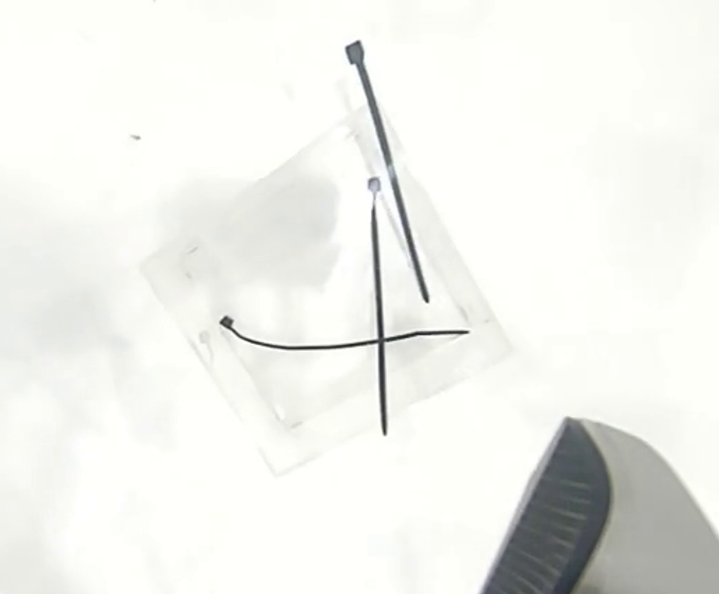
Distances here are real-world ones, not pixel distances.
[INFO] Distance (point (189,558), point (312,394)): 0.099 metres
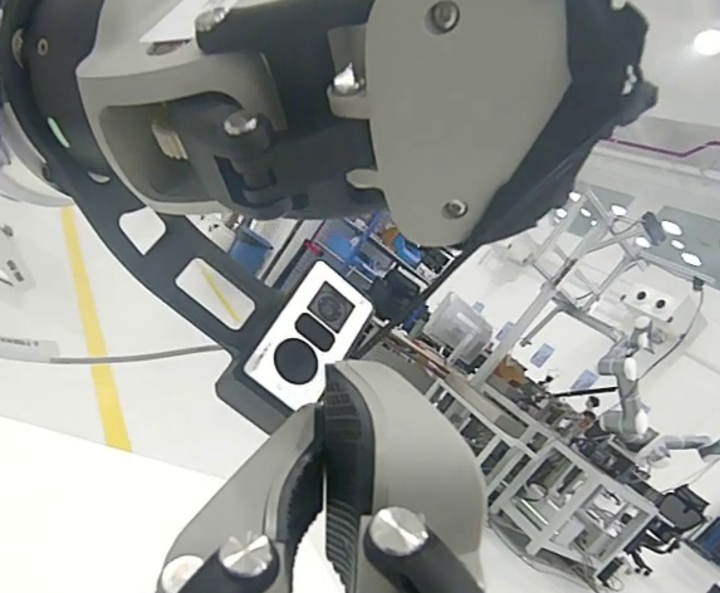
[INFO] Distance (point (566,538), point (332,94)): 4.518 metres
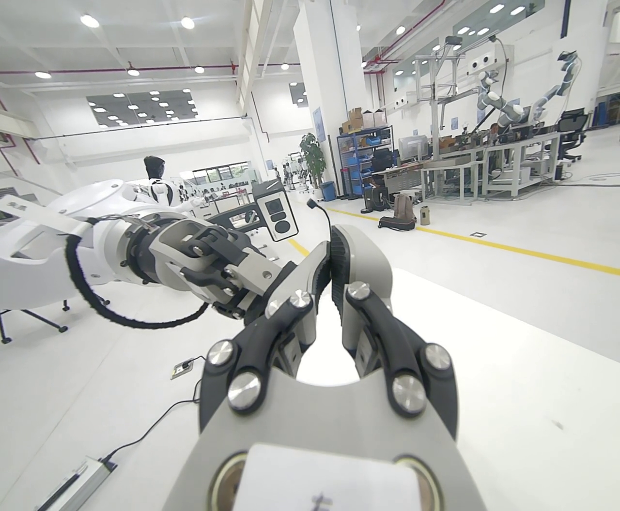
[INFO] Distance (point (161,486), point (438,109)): 5.519 metres
